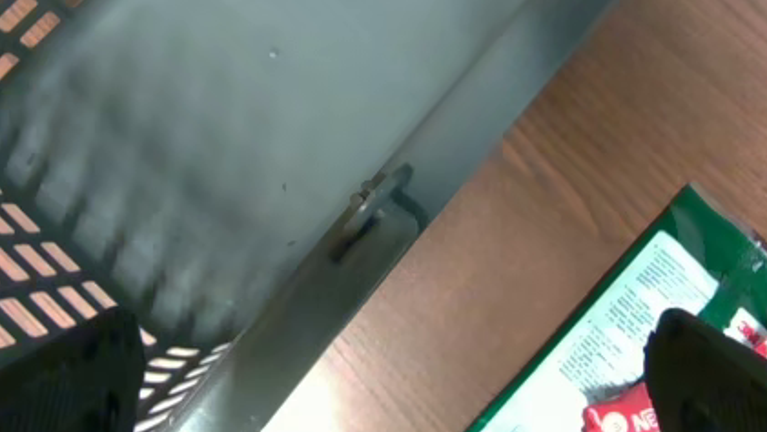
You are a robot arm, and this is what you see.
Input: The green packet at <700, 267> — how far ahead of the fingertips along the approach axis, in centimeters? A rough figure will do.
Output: 25 centimeters
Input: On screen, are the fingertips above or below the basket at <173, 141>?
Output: Below
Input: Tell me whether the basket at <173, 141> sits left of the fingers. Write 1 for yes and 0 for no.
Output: 1
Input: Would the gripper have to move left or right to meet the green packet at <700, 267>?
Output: Right
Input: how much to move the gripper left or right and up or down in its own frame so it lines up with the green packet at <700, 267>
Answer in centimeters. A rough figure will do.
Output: Right: 21 centimeters; down: 19 centimeters
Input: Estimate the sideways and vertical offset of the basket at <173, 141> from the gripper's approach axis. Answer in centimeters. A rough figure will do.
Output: Left: 15 centimeters; down: 11 centimeters
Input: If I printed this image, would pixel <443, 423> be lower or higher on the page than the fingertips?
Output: Lower
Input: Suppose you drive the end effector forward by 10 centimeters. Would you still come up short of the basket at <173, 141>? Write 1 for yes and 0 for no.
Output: 1
